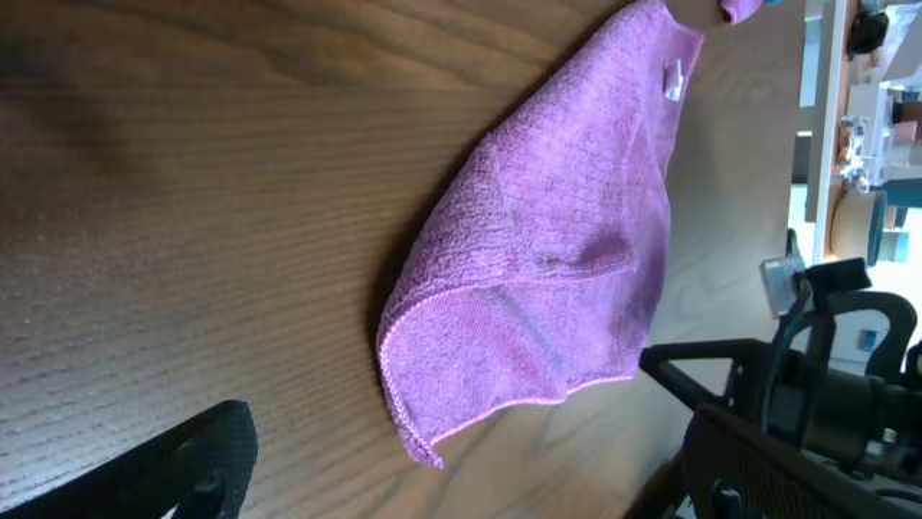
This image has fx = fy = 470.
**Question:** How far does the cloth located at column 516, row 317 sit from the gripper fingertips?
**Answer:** 169 mm.

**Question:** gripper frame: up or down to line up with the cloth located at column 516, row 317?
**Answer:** Down.

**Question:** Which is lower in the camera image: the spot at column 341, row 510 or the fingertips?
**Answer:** The spot at column 341, row 510.

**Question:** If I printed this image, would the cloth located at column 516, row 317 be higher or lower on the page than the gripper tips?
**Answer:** Higher.

